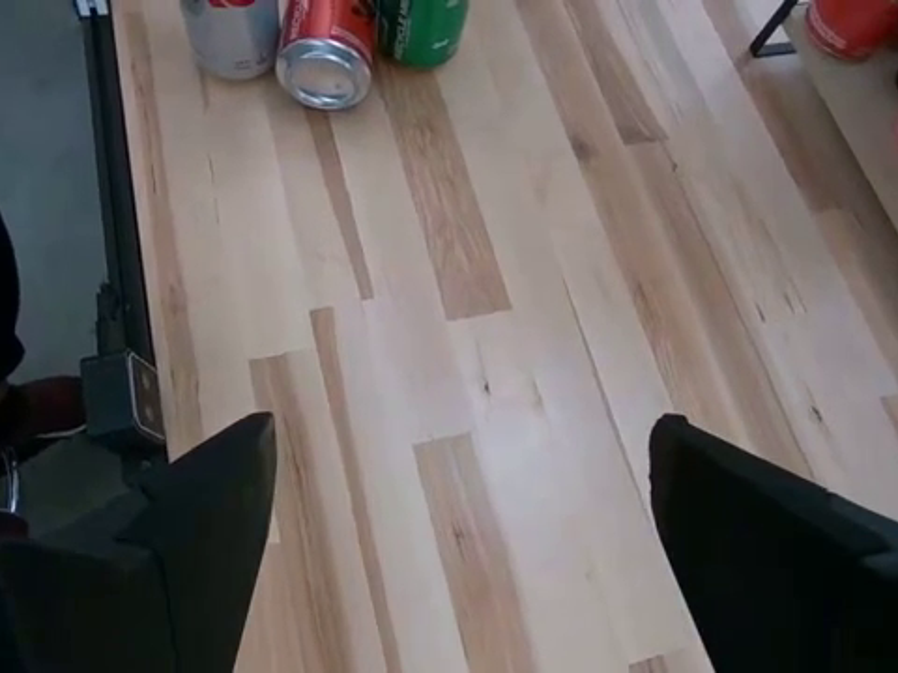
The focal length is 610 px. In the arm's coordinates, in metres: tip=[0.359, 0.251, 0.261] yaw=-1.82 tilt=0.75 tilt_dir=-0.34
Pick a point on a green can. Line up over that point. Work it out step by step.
Green can: at (410, 30)
Going straight down, the gripper lands at: (390, 539)
Offset right in the image ≈ 0.006 m
Offset up in the image ≈ 0.345 m
Image right, in the arm's axes = (cos(yaw), sin(yaw)) = (cos(-1.82), sin(-1.82)) = (-0.247, -0.969)
Image up, in the arm's axes = (-sin(yaw), cos(yaw)) = (0.969, -0.247)
Move = offset right × image right + offset up × image up = 0.006 × (-0.247, -0.969) + 0.345 × (0.969, -0.247) = (0.333, -0.091) m
Goal = tip + move = (0.359, 0.251) + (0.333, -0.091) = (0.692, 0.160) m
Distance to move = √(0.333² + (-0.091)²) = 0.345 m
Lined up to begin with (within 0.02 m)? 0.345 ≥ 0.02, so no
